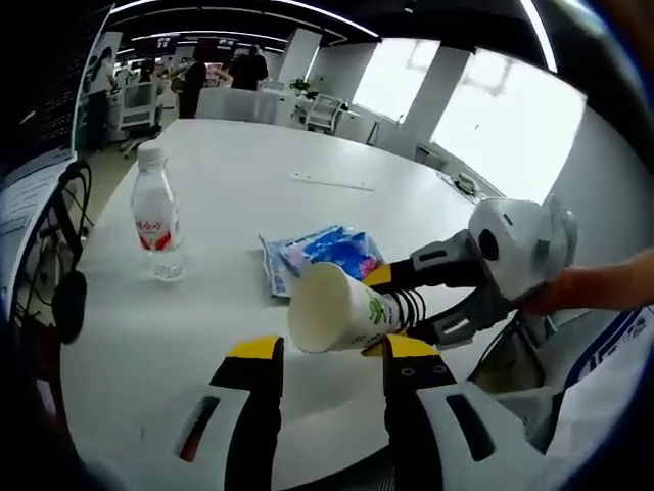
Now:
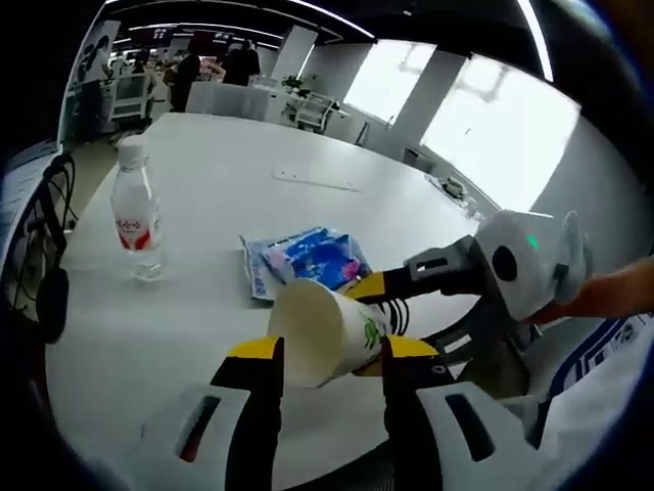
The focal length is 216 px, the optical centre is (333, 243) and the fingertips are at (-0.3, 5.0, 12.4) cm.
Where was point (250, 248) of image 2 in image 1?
[269, 247]
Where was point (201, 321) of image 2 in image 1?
[222, 319]
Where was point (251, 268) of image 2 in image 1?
[271, 266]
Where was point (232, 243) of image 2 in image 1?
[252, 243]
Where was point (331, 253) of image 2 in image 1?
[348, 250]
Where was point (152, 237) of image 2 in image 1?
[173, 238]
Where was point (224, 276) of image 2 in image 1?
[244, 275]
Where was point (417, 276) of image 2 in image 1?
[420, 267]
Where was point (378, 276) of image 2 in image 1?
[386, 267]
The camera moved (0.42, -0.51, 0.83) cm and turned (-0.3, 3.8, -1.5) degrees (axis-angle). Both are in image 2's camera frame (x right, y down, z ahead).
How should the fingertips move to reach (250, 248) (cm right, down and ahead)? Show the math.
Match in image 1: (269, 247)
Lens distortion: small
Without the rotation = (269, 247) rotated by (0.3, -3.8, 1.5) degrees = (253, 244)
Shift in y = 244 − 248 = -4 px, too small to triangulate
Depth by eye ≈ 29.7 cm
Right of the camera ≈ -11.9 cm
Down from the camera ≈ 0.6 cm
Offset = (right, down, depth) − fingertips = (-11.9, 0.6, 29.7) − (-0.3, 5.0, 12.4) = (-11.6, -4.4, 17.3) cm
Between the fingers? no
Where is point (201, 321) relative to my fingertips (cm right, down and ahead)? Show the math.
Match in image 1: (222, 319)
Lens distortion: too large to triangulate
Depth by eye ≈ 20.5 cm
Right of the camera ≈ -15.2 cm
Down from the camera ≈ 9.0 cm
Offset = (right, down, depth) − fingertips = (-15.2, 9.0, 20.5) − (-0.3, 5.0, 12.4) = (-14.9, 4.0, 8.1) cm
Between the fingers? no
